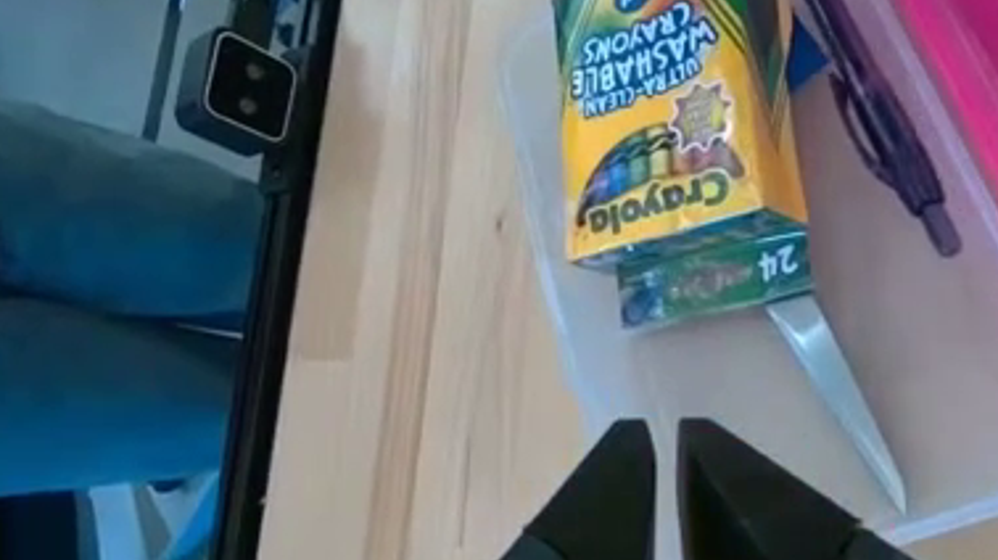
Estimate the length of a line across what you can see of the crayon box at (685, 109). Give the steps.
Physical span ≈ 7.3 cm
Edge pixels: (561, 118), (788, 102)
Apparent span = sqrt((788 - 561)^2 + (118 - 102)^2) = 228 px
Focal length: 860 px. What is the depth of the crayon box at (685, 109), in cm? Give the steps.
Depth = focal length * physical span / apparent span = 860 * 7.3 / 228 = 27.5 cm
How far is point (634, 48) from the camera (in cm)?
27.2
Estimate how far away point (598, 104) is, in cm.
27.7
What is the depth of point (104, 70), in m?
2.264
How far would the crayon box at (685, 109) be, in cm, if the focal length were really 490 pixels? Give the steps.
Depth = focal length * physical span / apparent span = 490 * 7.3 / 228 = 15.7 cm
